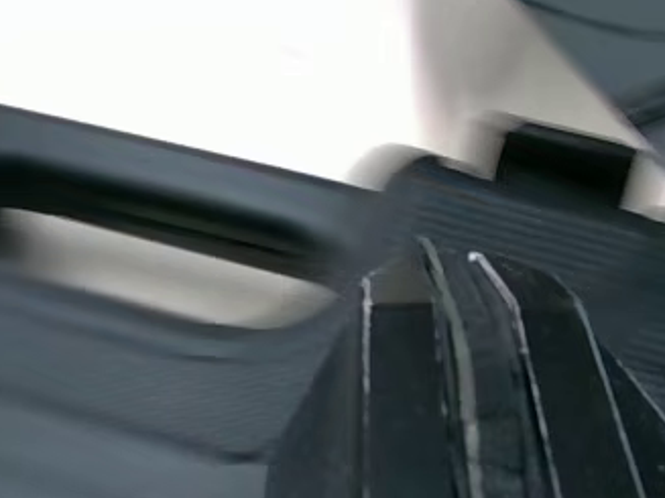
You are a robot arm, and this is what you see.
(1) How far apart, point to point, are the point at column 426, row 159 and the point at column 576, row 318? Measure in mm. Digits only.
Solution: 71
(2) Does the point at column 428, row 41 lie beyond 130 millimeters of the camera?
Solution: yes
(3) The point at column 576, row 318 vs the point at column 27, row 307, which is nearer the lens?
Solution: point at column 576, row 318
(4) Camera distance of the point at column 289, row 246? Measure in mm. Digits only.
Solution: 142
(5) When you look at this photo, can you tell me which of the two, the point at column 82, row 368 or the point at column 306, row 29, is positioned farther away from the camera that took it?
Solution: point at column 306, row 29
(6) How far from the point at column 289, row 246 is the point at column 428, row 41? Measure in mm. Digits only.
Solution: 119
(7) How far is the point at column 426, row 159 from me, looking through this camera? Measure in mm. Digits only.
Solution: 143
